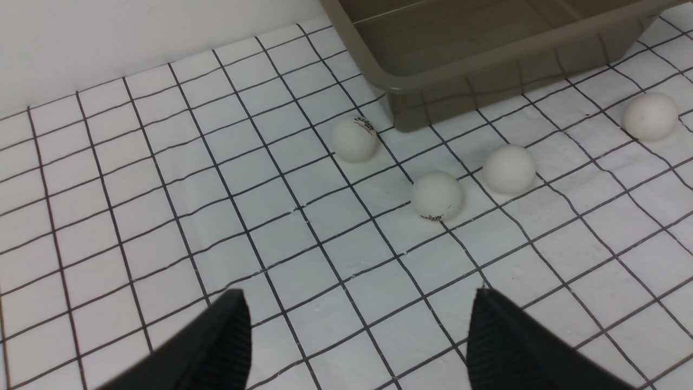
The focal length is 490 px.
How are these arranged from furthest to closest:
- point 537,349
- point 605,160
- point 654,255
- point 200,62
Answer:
1. point 200,62
2. point 605,160
3. point 654,255
4. point 537,349

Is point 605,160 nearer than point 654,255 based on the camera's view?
No

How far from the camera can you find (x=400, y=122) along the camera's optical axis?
0.44m

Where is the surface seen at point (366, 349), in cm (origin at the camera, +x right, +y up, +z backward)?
(1.3, -10.4, -34.4)

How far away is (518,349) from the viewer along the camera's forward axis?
0.09 metres

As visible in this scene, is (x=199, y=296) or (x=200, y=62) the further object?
(x=200, y=62)

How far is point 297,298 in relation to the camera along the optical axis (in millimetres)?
368

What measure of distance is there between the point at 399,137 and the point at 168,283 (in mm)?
234

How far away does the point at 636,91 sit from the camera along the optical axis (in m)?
0.46

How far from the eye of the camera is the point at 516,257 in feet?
1.24

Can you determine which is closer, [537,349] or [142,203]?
[537,349]

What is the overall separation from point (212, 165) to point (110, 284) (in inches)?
5.13

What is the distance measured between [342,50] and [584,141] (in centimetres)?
25.5

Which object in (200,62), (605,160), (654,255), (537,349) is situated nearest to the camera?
(537,349)

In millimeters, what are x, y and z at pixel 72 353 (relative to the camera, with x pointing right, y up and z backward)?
(-199, -110, -355)

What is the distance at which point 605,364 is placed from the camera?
33.1cm

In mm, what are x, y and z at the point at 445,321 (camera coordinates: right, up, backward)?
(70, -87, -353)

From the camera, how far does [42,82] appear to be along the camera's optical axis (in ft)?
1.59

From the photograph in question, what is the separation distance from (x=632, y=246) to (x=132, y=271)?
1.277 ft

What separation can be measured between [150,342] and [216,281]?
0.06 metres

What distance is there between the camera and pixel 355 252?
0.39 m

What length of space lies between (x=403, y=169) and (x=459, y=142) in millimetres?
59

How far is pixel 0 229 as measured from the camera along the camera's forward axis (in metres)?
0.42
